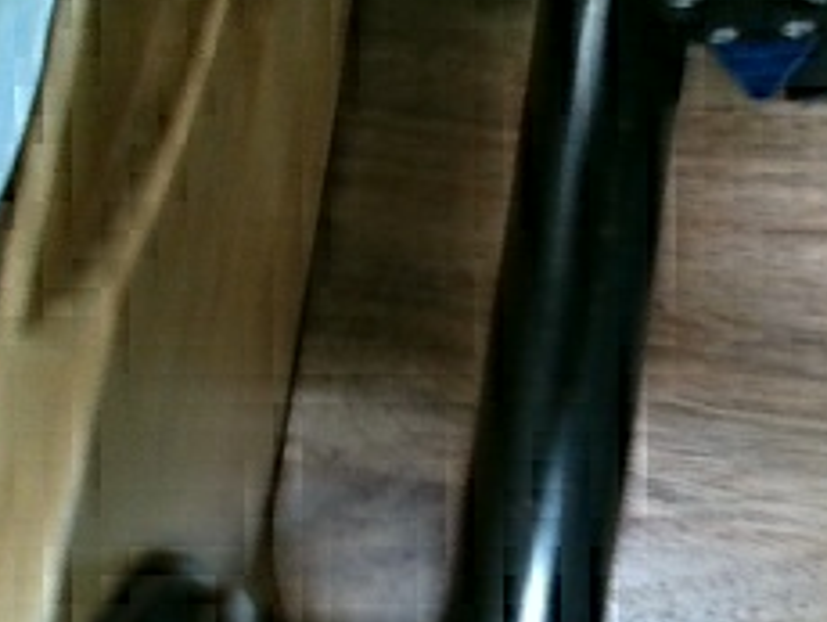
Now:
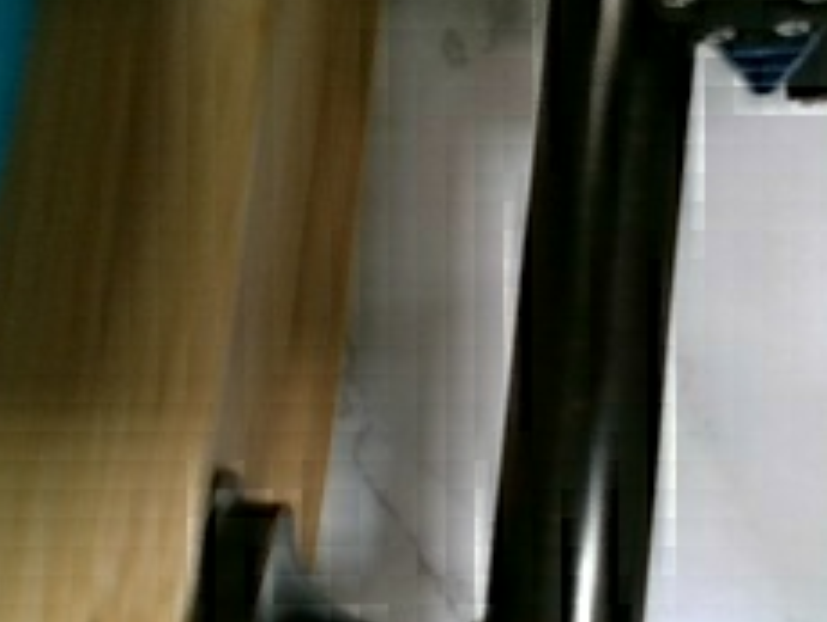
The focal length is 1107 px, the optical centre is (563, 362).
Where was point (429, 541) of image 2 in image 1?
out of view
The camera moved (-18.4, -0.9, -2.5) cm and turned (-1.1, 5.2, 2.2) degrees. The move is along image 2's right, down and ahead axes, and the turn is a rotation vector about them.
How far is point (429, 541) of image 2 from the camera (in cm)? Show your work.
Same point in image 1: out of view, so can't triangulate
Estimated depth: about 21.6 cm
